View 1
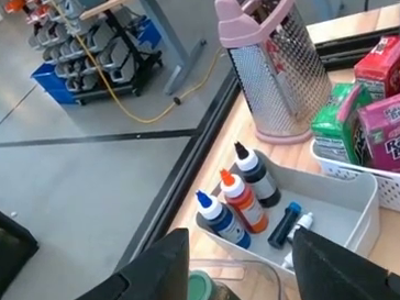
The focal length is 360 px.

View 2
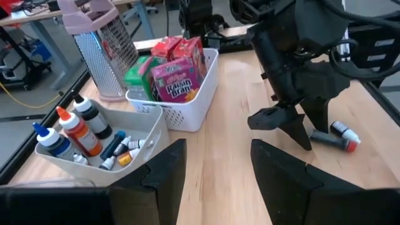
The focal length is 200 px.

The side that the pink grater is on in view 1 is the right.
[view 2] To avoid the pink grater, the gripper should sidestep right.
